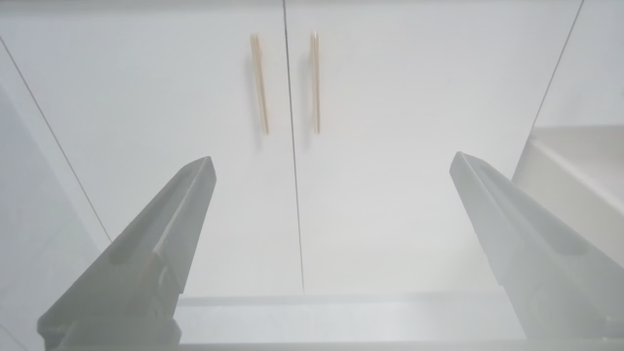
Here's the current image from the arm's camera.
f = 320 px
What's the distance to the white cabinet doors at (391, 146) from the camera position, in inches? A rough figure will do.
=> 20 inches or so.
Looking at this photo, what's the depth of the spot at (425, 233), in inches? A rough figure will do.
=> Close to 25 inches.
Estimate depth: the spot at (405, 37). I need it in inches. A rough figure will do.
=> 17 inches from the camera.
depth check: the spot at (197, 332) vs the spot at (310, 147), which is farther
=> The spot at (197, 332) is the farther one.
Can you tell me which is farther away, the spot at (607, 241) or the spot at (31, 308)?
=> The more distant is the spot at (31, 308).
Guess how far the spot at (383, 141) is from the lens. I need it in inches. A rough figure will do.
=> Roughly 20 inches.
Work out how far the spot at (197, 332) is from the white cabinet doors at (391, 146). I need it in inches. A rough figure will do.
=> About 26 inches.
